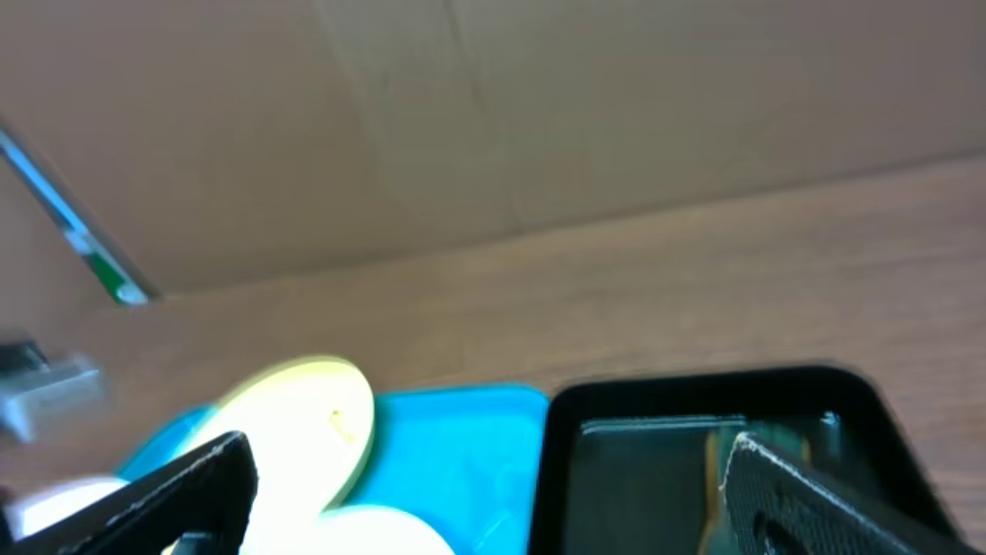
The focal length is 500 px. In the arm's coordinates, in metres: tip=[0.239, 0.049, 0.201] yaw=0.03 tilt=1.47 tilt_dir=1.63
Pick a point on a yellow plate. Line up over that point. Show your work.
Yellow plate: pixel (299, 409)
Going straight down, the gripper lands: below the picture
Gap right in the picture ≈ -0.245 m
Gap up in the picture ≈ 0.267 m
Picture right, in the arm's axes = (cos(yaw), sin(yaw)) = (cos(0.03), sin(0.03)) = (1.000, 0.030)
Picture up, in the arm's axes = (-sin(yaw), cos(yaw)) = (-0.030, 1.000)
Move = gap right * picture right + gap up * picture up = -0.245 * (1.000, 0.030) + 0.267 * (-0.030, 1.000) = (-0.253, 0.260) m
New position = tip + move = (0.239, 0.049) + (-0.253, 0.260) = (-0.014, 0.309) m
Length of the move = sqrt((-0.253)^2 + 0.260^2) = 0.363 m
Lined up to begin with (within 0.02 m)? 0.363 >= 0.02, so no
